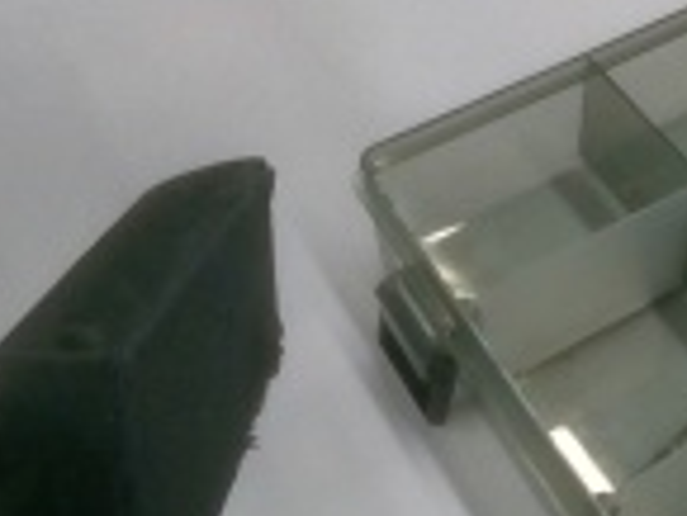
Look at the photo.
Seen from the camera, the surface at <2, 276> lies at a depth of 11 inches.
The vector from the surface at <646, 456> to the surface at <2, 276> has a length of 7 inches.
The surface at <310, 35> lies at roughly 13 inches from the camera.
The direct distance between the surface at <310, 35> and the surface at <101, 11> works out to 3 inches.
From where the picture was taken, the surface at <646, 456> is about 9 inches away.
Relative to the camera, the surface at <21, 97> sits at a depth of 13 inches.
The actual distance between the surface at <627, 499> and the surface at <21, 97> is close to 9 inches.
